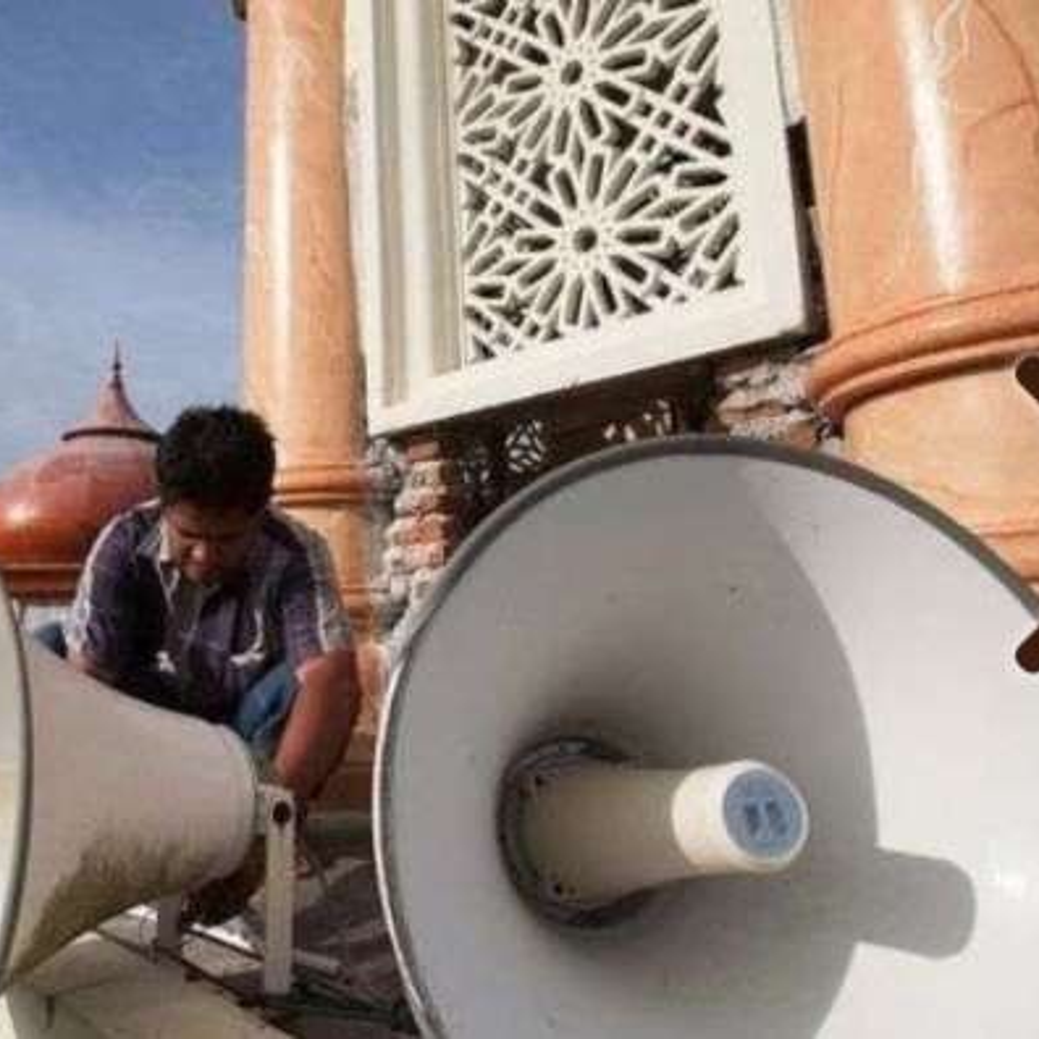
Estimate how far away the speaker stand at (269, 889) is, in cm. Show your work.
Opposite edges: (274, 784), (268, 996)
Actual span ≈ 31.8 cm
Span in pixels = sqrt((274 - 268)^2 + (996 - 784)^2) = 212 px
Focal length ≈ 1060 px
Distance from the camera = focal length * actual span / span in pixels = 1060 * 31.8 / 212 = 159.0 cm
